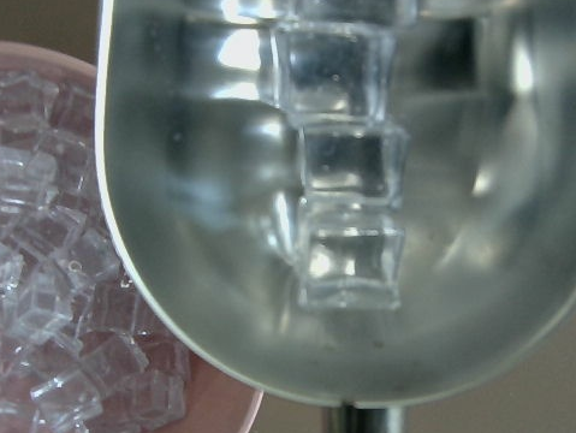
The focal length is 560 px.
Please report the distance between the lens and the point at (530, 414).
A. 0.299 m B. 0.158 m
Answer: A
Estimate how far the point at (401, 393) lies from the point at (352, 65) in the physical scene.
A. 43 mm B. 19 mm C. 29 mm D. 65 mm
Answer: D
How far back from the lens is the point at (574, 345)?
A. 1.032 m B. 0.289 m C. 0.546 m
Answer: B
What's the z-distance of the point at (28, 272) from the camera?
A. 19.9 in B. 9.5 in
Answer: B
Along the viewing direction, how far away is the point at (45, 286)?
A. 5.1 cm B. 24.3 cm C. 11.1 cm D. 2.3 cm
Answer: B
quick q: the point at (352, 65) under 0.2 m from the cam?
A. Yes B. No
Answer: A
